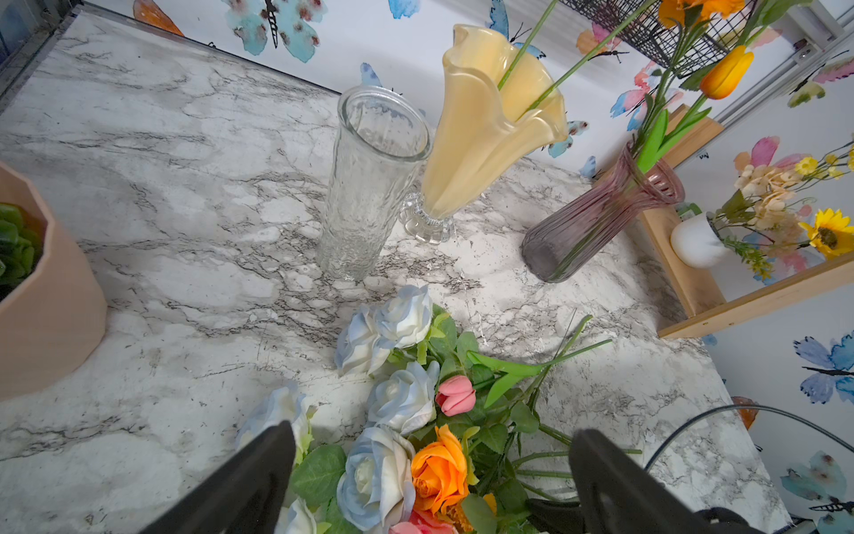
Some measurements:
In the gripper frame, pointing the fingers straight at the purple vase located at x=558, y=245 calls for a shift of 0.193 m to the right and 0.083 m down.
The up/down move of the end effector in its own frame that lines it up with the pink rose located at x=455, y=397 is 0.144 m down.
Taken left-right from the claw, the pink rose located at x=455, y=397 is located 0.024 m to the right.
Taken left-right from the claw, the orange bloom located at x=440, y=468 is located 0.008 m to the right.
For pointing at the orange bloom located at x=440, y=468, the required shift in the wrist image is down.
